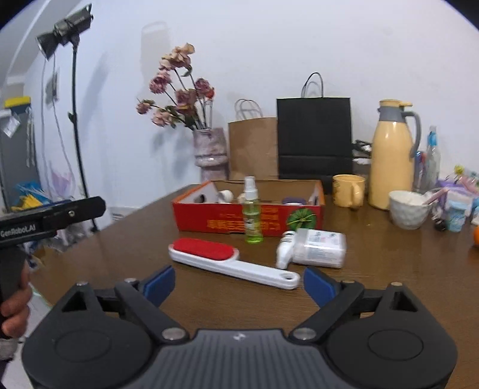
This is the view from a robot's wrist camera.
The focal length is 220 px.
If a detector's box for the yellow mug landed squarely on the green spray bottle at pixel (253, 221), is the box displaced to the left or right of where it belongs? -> left
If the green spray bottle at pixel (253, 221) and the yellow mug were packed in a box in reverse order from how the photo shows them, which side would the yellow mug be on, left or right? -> left
